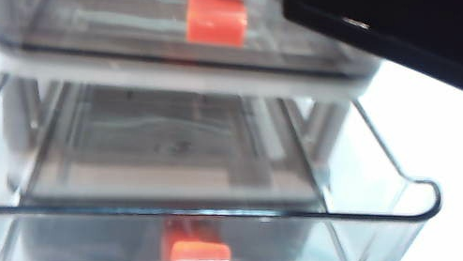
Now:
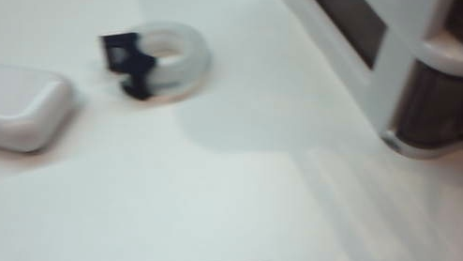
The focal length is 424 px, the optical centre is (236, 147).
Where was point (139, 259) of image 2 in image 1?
out of view
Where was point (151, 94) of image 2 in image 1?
out of view
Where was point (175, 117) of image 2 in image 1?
out of view
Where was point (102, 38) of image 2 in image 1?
out of view
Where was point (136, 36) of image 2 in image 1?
out of view
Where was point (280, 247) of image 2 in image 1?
out of view
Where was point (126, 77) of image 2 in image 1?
out of view
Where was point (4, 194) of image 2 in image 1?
out of view
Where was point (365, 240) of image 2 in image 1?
out of view
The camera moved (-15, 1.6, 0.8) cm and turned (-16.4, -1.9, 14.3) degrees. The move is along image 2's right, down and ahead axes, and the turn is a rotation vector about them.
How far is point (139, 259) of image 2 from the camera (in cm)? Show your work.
Match in image 1: out of view, so can't triangulate
Depth ≈ 16.8 cm
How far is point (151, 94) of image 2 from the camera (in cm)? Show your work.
Match in image 1: out of view, so can't triangulate
Depth ≈ 22.5 cm
